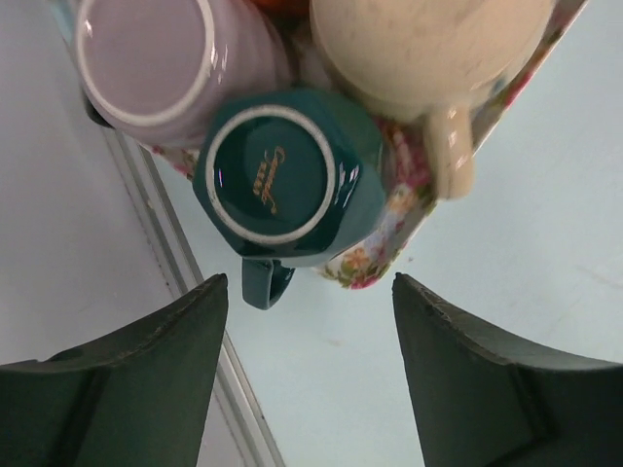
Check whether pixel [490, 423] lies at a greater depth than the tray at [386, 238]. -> no
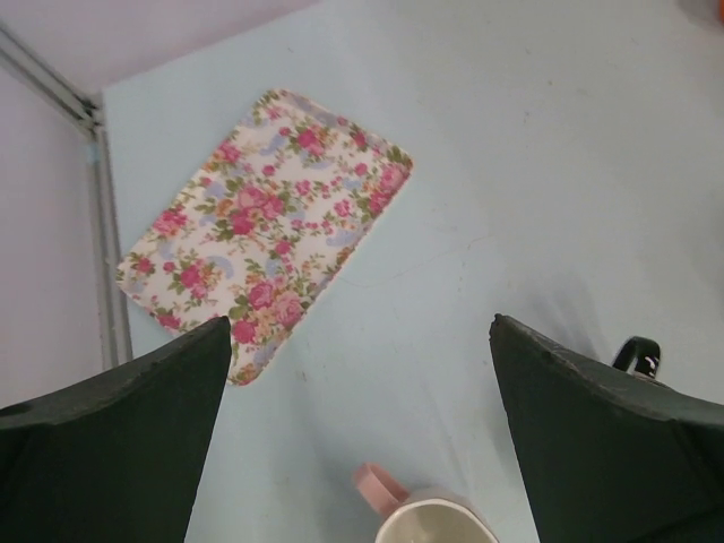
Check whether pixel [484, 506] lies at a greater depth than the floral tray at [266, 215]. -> no
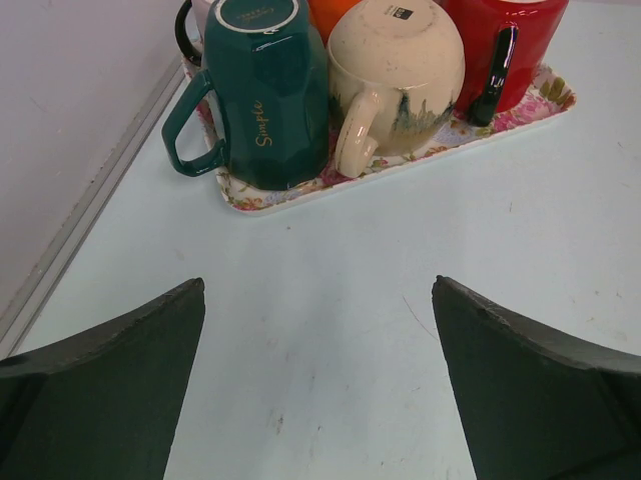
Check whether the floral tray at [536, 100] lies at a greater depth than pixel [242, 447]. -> yes
